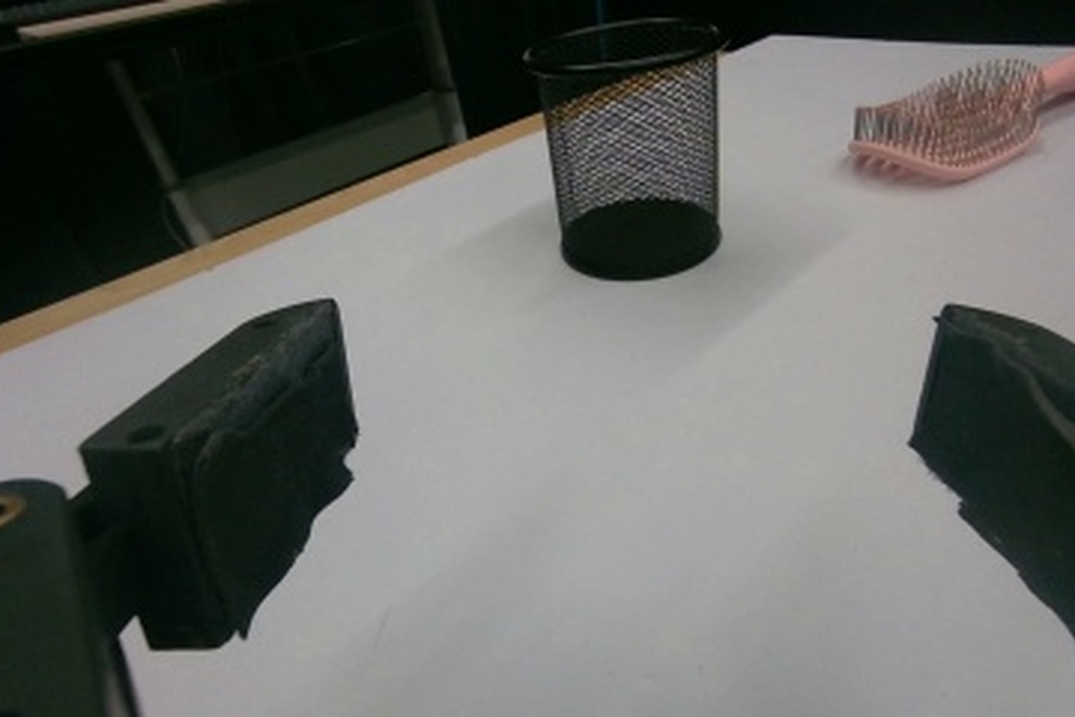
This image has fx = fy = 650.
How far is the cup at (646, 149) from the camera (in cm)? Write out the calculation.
Physical span ~ 7.7 cm
Edges: (550, 149), (718, 149)
Span in the image = 718 - 550 = 168 px
Depth = focal length * physical span / span in the image = 650 * 7.7 / 168 = 29.8 cm
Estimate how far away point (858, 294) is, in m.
0.281
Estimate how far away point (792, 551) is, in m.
0.181
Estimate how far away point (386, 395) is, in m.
0.262
